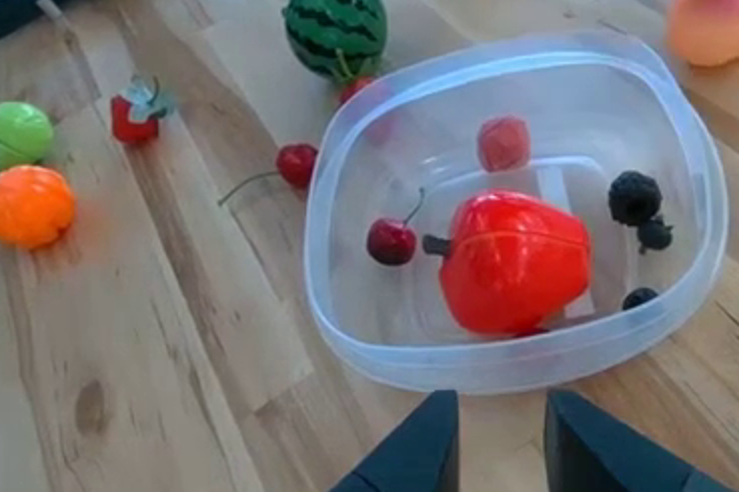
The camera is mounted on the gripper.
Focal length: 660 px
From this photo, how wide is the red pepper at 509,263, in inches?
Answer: 2.4 inches
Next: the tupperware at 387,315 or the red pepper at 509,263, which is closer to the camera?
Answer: The red pepper
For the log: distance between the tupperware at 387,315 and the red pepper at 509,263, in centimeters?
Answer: 8.0 centimeters
